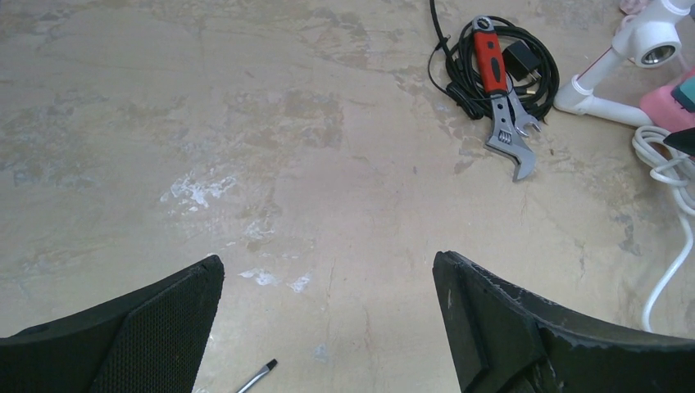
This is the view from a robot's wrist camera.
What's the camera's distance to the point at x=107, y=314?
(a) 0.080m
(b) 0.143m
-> a
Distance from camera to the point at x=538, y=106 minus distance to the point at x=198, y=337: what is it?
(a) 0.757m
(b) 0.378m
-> b
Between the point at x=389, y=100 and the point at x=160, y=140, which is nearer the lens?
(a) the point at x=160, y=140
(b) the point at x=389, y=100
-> a
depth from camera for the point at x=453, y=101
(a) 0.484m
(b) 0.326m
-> a
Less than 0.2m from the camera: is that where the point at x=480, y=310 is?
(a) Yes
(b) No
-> a
